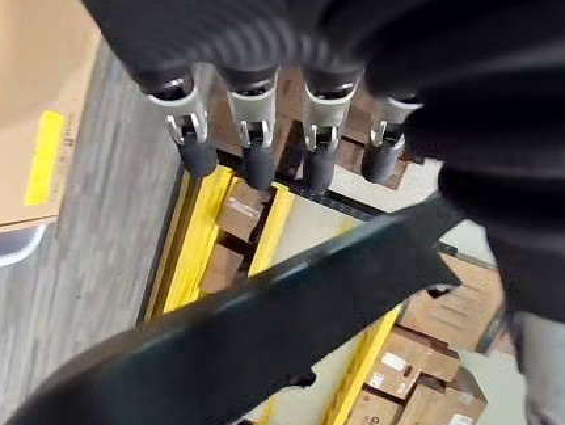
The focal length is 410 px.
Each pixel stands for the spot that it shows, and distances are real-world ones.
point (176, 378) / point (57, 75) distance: 46.2 cm
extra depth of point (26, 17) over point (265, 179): 17.3 cm
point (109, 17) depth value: 9.6 cm
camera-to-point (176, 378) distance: 6.4 cm
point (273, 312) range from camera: 8.0 cm
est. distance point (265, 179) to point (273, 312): 13.3 cm
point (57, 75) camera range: 44.0 cm
